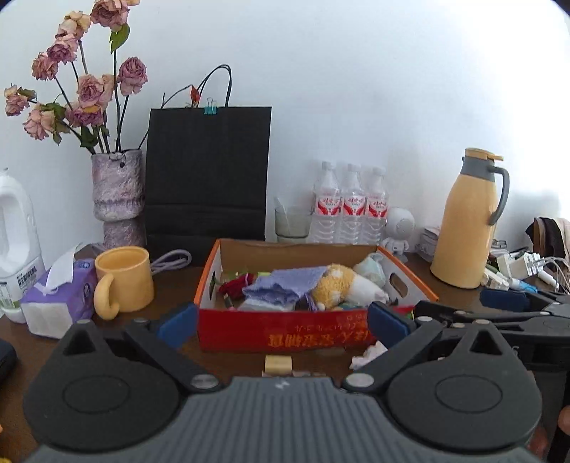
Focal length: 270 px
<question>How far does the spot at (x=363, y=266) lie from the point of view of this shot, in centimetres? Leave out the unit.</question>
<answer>46</answer>
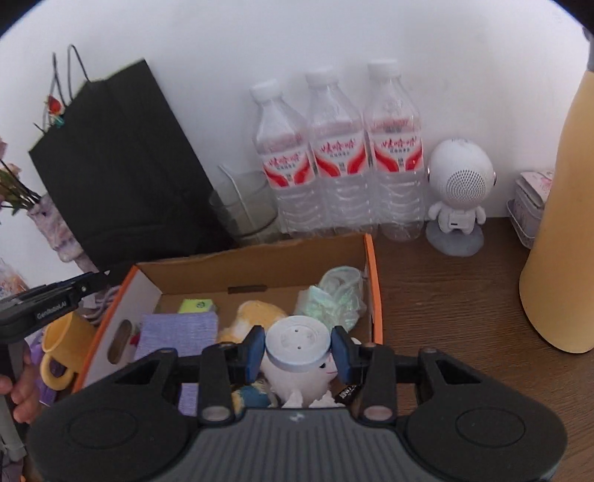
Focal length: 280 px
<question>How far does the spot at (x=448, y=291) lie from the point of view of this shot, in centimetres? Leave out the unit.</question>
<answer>28</answer>
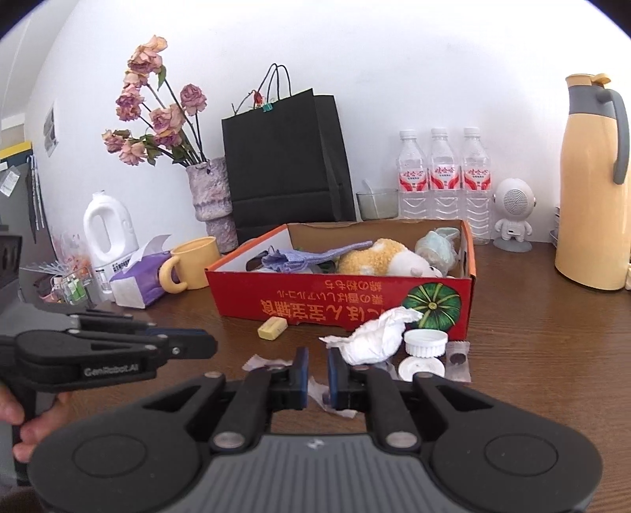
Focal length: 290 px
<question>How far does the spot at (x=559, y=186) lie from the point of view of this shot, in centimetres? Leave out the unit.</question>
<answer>42</answer>
